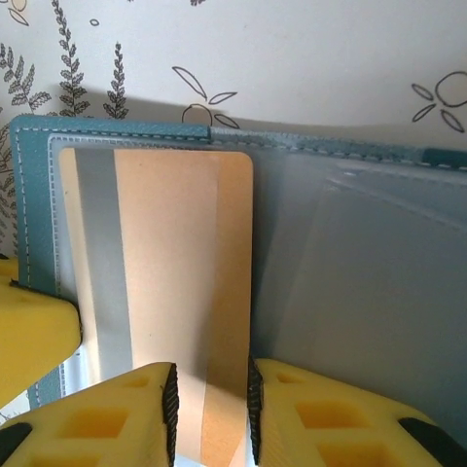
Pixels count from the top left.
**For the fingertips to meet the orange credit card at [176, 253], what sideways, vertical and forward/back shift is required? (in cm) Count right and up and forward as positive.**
-0.8, +3.0, +0.9

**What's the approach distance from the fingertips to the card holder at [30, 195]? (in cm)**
3.5

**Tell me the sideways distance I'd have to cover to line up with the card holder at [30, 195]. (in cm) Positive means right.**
-5.2

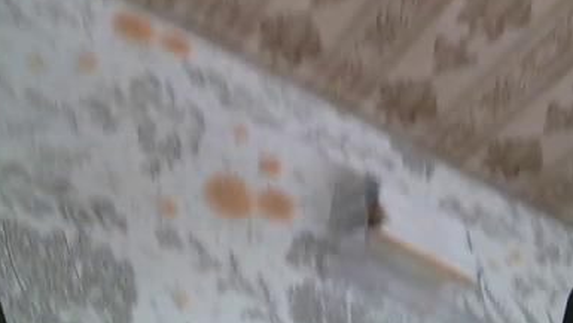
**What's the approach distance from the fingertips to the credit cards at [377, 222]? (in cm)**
26.6

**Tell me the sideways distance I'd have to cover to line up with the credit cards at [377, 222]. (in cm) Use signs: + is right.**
+7.1

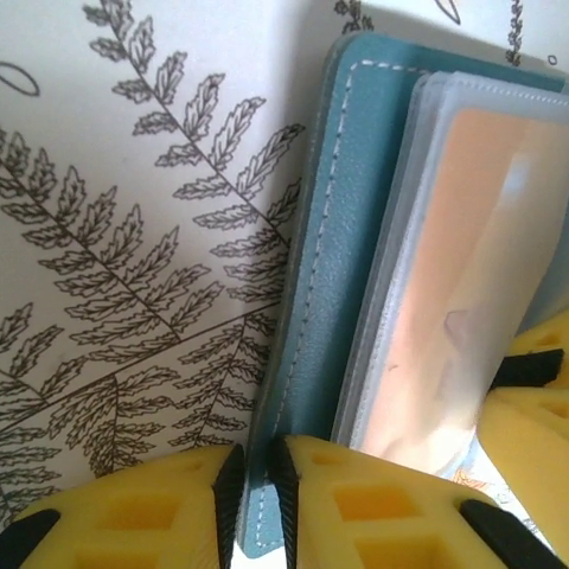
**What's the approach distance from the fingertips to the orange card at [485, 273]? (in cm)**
1.1

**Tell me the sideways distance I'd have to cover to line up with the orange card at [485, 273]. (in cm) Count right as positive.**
+4.3

